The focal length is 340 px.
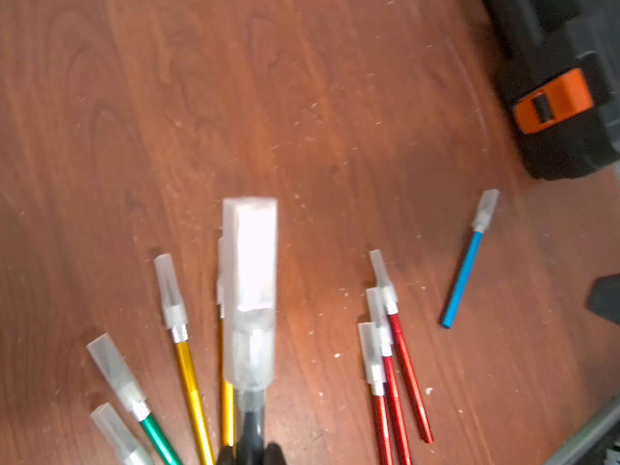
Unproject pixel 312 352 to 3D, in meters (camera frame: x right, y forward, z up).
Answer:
(0.000, 0.235, -0.078)

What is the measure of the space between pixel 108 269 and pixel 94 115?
89 millimetres

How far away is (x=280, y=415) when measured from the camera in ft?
0.70

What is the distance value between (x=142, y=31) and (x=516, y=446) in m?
0.43

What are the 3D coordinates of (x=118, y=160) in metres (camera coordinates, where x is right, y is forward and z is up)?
(-0.117, 0.196, 0.041)

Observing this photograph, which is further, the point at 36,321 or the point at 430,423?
the point at 430,423

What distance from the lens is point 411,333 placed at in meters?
0.28

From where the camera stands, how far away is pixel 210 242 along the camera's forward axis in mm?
214

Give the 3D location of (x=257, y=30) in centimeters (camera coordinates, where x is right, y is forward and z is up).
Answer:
(-4.3, 27.3, 14.5)

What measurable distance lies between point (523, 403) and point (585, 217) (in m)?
0.24

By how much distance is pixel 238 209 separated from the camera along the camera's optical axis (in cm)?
7.6

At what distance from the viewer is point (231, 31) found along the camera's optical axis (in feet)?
0.85

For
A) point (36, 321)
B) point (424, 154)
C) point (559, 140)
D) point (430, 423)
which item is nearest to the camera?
point (36, 321)

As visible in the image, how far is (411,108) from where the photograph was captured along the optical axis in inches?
13.56

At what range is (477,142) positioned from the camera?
1.264ft

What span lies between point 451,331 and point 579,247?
0.762ft

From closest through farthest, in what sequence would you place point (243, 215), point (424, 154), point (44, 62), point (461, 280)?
point (243, 215) → point (44, 62) → point (461, 280) → point (424, 154)

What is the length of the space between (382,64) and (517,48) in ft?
0.49

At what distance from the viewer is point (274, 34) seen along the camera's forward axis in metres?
0.28

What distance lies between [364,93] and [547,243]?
0.834 ft

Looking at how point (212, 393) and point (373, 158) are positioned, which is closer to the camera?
point (212, 393)

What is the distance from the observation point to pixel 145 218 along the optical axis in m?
0.20

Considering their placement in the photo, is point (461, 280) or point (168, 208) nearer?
point (168, 208)
